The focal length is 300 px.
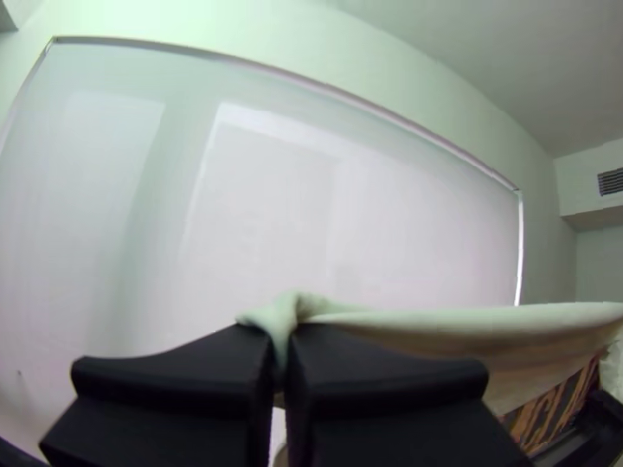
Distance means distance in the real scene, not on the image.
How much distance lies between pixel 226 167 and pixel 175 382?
0.682 meters

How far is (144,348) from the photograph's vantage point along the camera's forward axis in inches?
22.12

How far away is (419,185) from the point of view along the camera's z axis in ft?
2.792

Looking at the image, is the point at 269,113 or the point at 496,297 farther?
the point at 496,297

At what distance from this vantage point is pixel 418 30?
2.725 feet

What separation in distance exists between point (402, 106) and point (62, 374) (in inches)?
48.34

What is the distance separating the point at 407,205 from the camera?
32.53 inches

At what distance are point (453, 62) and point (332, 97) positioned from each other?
0.581 metres

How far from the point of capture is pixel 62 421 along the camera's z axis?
27 mm

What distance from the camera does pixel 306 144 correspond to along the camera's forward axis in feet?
2.444

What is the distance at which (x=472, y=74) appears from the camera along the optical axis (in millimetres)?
949

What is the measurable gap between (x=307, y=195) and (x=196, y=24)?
61.6 cm

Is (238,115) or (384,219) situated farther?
(384,219)

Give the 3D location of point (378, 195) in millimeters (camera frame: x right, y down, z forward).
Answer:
(183, -102, 796)

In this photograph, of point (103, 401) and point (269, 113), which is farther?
point (269, 113)

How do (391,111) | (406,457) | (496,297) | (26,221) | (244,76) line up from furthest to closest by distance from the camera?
(496,297), (391,111), (244,76), (26,221), (406,457)

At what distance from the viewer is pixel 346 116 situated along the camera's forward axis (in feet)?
2.616

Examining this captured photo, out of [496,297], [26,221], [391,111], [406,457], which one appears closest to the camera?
[406,457]

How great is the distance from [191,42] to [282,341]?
874 millimetres

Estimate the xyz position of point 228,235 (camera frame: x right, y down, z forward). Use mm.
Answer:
(-186, 5, 656)

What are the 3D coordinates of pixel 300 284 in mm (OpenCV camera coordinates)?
(-25, 121, 696)

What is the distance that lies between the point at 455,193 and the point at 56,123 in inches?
47.51

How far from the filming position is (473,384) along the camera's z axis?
42mm
